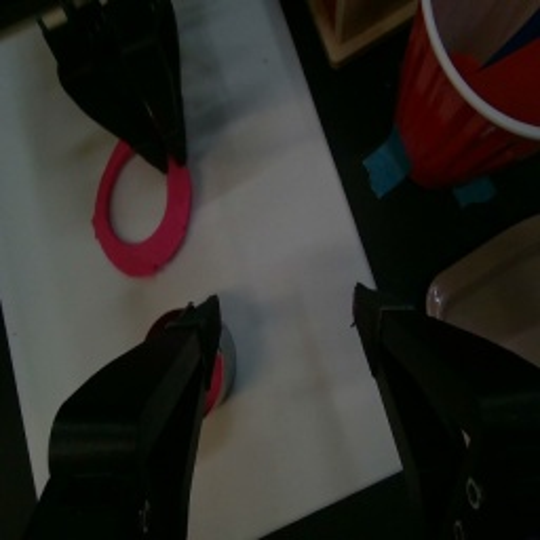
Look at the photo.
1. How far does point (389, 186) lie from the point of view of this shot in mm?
222mm
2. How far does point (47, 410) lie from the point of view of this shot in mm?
235mm
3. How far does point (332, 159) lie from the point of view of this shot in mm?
229mm
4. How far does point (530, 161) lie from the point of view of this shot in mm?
213mm
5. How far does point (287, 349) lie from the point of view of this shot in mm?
220mm
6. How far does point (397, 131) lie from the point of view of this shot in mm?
204mm
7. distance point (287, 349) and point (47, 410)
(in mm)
176mm
